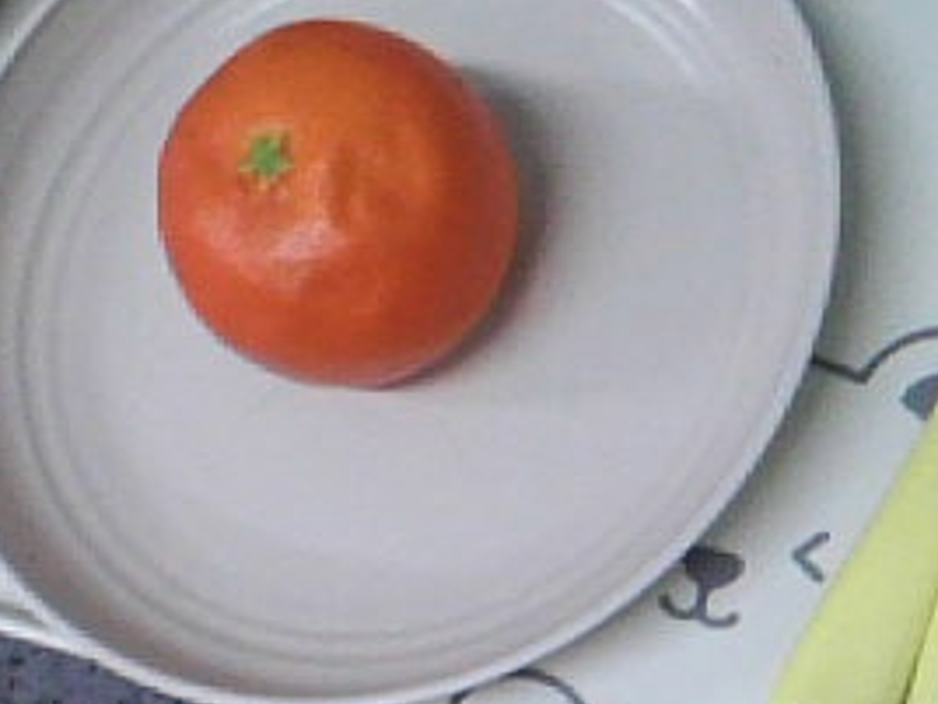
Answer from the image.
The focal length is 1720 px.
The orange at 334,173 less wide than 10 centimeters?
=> Yes.
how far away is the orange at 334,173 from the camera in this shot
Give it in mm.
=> 315 millimeters.
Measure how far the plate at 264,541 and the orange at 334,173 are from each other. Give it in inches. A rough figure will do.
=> 3 inches.
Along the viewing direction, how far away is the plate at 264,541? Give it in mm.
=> 368 millimeters.
